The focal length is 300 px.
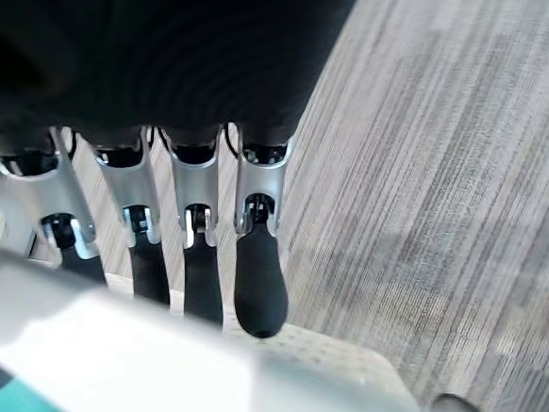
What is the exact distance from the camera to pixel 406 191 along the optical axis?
594 millimetres

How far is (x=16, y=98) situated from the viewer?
5.9cm

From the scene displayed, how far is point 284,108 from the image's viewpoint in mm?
88

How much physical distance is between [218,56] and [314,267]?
59.7cm

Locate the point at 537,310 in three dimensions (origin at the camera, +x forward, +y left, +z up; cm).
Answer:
(48.9, -40.9, -16.5)

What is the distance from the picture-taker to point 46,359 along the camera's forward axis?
0.311 feet

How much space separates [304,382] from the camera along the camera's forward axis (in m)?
0.07

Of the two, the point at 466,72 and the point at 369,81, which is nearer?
the point at 466,72

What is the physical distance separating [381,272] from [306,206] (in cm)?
20.1

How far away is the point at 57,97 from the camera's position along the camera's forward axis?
0.204 feet

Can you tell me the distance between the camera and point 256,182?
118 mm

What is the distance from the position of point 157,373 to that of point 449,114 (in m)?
0.66

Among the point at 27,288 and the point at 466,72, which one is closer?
the point at 27,288

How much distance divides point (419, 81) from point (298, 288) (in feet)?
1.59

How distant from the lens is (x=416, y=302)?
54.6 centimetres

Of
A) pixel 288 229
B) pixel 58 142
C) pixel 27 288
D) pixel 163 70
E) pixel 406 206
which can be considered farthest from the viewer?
pixel 288 229

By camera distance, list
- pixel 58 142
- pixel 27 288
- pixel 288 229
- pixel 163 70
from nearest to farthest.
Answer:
pixel 163 70, pixel 27 288, pixel 58 142, pixel 288 229

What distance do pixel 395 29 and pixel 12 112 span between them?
0.76 metres

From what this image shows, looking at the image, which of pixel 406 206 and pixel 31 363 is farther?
pixel 406 206

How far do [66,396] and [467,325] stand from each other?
0.59 m

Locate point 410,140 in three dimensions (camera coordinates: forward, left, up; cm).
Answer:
(61.3, -26.3, 12.5)

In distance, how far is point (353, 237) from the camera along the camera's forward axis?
61.4cm

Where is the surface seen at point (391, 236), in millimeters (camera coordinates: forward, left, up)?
(586, -222, -58)
